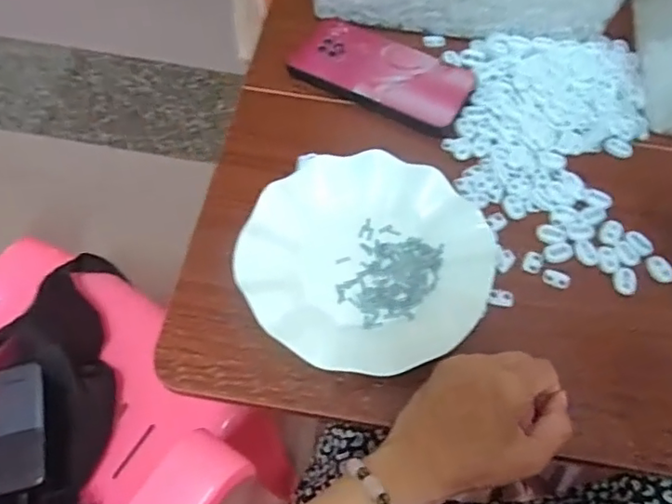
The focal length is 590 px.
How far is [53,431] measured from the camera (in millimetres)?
588

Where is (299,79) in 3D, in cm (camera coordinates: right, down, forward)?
(-3.3, -15.9, 55.7)

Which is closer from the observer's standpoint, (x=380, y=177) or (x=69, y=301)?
(x=380, y=177)

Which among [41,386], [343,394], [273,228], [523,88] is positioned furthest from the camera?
[41,386]

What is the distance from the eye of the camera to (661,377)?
1.421 ft

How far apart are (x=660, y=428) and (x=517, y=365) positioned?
0.472ft

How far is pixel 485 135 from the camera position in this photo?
1.712 ft

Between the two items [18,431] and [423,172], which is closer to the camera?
[423,172]

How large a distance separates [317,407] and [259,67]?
32.6 centimetres

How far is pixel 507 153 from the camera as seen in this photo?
1.663 feet

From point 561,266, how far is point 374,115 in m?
0.218

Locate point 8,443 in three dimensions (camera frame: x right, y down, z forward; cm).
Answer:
(-32.5, 19.0, 57.7)

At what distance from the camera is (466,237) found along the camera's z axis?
1.503 feet

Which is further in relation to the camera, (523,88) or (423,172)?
(523,88)

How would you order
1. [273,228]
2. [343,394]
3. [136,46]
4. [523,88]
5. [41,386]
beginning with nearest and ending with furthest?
[343,394]
[273,228]
[523,88]
[41,386]
[136,46]

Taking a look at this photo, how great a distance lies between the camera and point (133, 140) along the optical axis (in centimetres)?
118.7

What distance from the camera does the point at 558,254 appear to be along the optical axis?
465 mm

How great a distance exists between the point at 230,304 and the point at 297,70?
0.238 metres

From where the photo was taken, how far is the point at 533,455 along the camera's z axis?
358 millimetres

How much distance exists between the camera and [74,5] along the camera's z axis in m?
1.746

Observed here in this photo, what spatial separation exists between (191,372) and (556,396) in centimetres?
25.7

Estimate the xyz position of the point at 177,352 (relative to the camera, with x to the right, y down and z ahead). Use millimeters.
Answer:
(-116, 74, 427)

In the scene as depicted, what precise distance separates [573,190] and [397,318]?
0.192m
